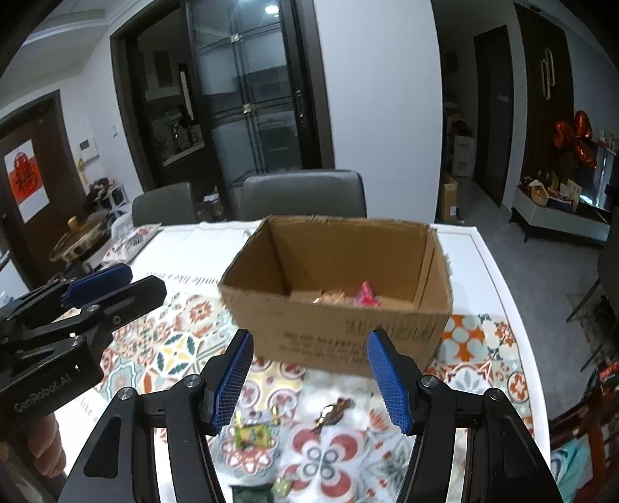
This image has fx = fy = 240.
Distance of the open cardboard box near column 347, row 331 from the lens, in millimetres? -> 220
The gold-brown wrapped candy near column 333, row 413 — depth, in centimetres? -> 24
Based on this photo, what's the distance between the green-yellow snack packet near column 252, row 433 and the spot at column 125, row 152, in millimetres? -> 2159
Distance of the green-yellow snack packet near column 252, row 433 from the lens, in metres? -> 0.23
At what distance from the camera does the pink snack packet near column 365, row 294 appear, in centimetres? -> 35
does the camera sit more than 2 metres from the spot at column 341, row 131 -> nope
